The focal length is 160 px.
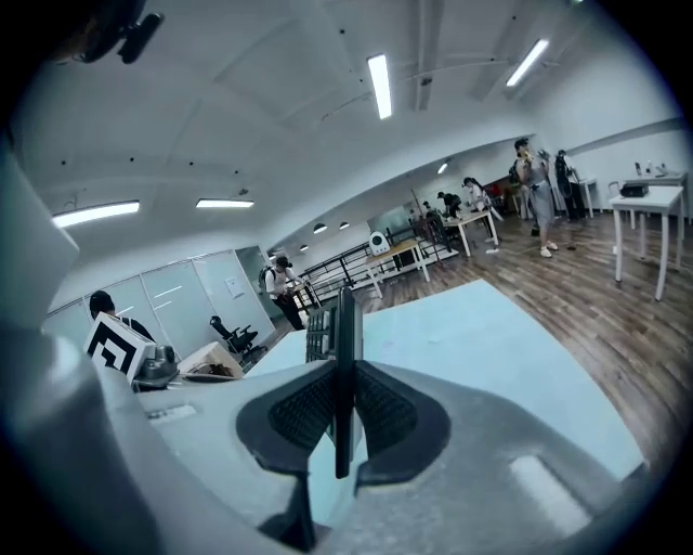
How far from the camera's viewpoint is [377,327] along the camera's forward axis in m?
0.70

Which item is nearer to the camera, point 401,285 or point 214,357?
point 214,357

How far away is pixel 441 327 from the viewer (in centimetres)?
50.9

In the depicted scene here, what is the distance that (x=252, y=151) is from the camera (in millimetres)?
2384

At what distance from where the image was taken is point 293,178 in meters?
3.66

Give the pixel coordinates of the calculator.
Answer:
(338,325)

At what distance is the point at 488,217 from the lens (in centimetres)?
257.5

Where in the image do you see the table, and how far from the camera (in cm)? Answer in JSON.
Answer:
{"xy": [487, 325], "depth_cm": 40.0}

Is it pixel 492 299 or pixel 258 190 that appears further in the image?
pixel 258 190

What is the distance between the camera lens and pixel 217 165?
2178 mm

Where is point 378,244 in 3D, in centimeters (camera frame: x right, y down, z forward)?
(50.6, -58.9, 278.3)

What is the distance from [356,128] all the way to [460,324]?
14.069ft

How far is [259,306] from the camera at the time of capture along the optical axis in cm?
378.4

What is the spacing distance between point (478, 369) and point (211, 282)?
13.304ft

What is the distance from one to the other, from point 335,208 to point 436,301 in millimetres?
3622

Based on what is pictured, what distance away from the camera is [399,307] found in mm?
795

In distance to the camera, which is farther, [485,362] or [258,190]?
[258,190]

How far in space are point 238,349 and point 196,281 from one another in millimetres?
1603

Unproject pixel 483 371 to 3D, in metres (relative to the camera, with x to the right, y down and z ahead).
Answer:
(0.311, 0.215, 0.286)
